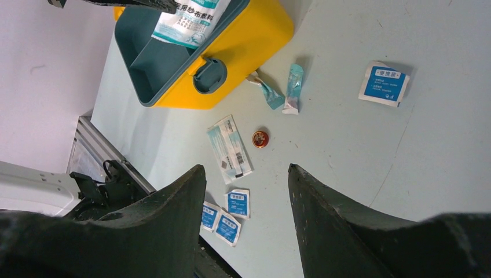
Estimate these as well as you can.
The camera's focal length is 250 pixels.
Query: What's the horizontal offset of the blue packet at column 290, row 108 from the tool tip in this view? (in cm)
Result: 6.1 to the right
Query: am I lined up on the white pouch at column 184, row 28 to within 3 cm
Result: No.
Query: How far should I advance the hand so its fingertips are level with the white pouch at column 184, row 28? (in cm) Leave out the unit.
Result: 18.1
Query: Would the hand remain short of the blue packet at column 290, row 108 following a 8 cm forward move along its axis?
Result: Yes.
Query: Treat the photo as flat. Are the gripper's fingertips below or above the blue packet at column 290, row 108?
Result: Below.
